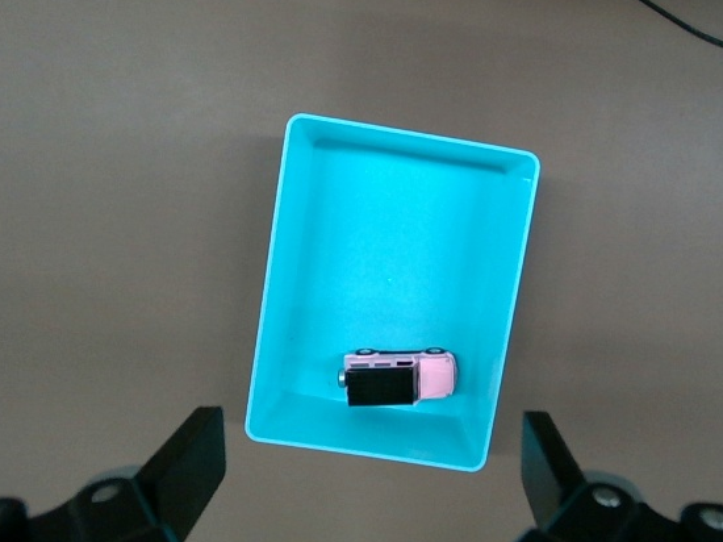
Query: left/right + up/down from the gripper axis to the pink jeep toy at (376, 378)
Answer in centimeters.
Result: 2 centimetres left, 14 centimetres down.
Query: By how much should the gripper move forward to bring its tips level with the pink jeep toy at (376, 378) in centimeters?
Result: 37 centimetres.
